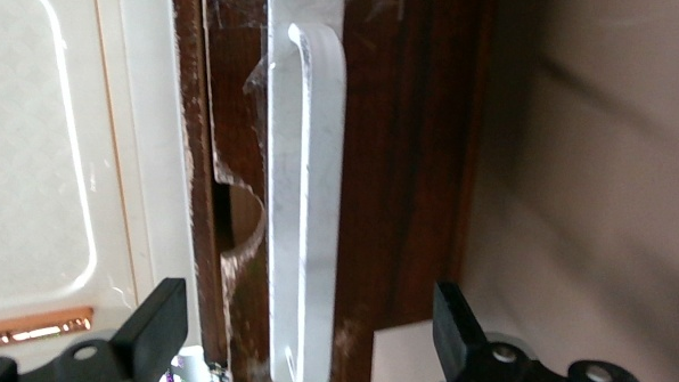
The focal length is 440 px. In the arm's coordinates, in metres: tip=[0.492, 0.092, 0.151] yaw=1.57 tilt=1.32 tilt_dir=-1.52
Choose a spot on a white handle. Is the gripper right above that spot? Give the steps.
White handle: pixel (305, 89)
Where the gripper would land: (644, 215)
Offset right in the image ≈ -0.009 m
Offset up in the image ≈ 0.065 m
Image right, in the arm's axes = (cos(yaw), sin(yaw)) = (cos(1.57), sin(1.57)) = (0.001, 1.000)
Image up, in the arm's axes = (-sin(yaw), cos(yaw)) = (-1.000, 0.001)
Move = offset right * image right + offset up * image up = -0.009 * (0.001, 1.000) + 0.065 * (-1.000, 0.001) = (-0.065, -0.009) m
New position = tip + move = (0.492, 0.092) + (-0.065, -0.009) = (0.427, 0.083) m
Length of the move = sqrt((-0.065)^2 + (-0.009)^2) = 0.066 m
Lined up (within 0.02 m)? 0.066 >= 0.02, so no
